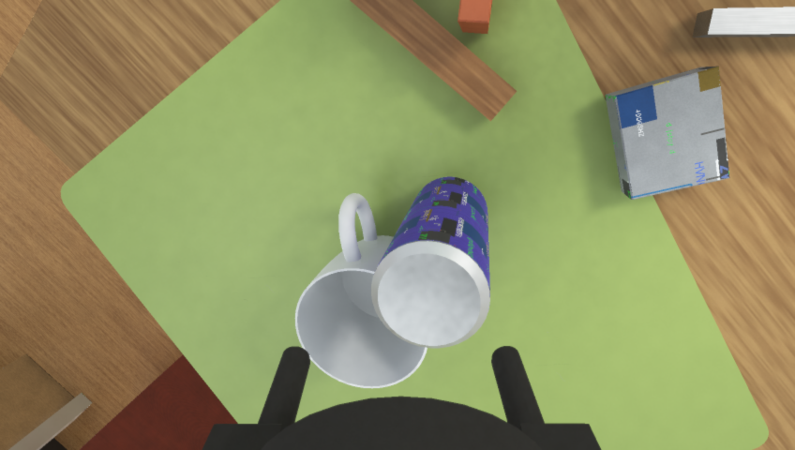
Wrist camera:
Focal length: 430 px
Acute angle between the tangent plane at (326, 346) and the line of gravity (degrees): 1
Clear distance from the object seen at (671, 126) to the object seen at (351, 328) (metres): 0.138
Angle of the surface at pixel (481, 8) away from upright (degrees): 90
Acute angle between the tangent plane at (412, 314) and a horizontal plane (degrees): 0
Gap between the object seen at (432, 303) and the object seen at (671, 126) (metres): 0.086
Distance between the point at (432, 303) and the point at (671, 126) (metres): 0.179
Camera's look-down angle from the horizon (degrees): 68
